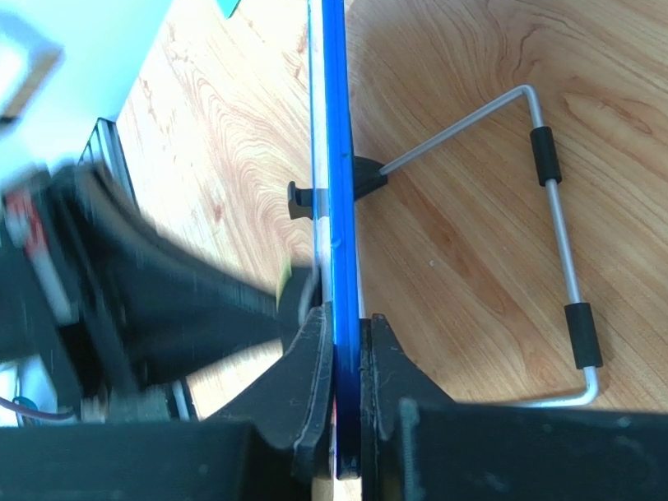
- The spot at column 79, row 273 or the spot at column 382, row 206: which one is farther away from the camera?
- the spot at column 382, row 206
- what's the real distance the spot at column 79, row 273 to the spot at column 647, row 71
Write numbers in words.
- ten inches
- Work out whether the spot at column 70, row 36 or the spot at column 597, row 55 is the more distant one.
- the spot at column 70, row 36
